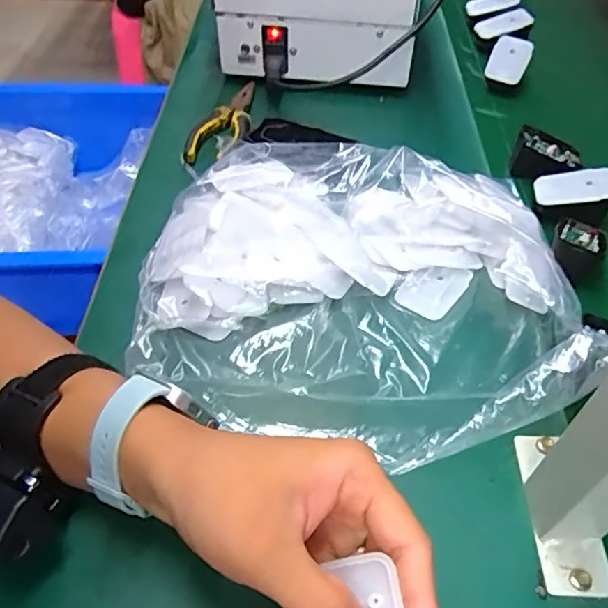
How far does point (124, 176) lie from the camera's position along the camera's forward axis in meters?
0.75

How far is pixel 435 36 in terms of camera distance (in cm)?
74.6

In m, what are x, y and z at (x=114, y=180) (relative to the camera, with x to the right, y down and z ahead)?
(-0.248, -0.161, 0.758)

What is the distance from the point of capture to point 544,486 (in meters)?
0.31

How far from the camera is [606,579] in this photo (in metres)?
0.30

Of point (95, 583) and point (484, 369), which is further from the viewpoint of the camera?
point (484, 369)

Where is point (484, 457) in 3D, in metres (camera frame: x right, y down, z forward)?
(0.117, 0.100, 0.350)

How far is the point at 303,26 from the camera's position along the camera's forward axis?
0.61 meters

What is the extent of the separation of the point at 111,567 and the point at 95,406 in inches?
3.57

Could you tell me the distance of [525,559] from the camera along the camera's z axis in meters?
0.31

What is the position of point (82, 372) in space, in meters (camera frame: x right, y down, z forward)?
(-0.119, 0.038, 0.305)

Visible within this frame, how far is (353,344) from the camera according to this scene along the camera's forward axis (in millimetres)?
405

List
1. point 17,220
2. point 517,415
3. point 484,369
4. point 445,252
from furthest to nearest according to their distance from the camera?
point 17,220, point 445,252, point 484,369, point 517,415

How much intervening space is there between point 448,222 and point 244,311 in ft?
0.61

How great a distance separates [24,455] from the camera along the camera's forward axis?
0.30 meters

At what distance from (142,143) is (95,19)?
208.8 centimetres

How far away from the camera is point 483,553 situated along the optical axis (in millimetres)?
315

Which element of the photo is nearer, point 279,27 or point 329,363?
point 329,363

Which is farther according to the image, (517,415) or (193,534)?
(517,415)

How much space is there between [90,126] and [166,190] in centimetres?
47.8

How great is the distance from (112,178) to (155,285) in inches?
15.01

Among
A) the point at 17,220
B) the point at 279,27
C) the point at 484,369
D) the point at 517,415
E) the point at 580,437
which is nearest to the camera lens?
the point at 580,437

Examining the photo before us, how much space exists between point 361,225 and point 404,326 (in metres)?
0.10
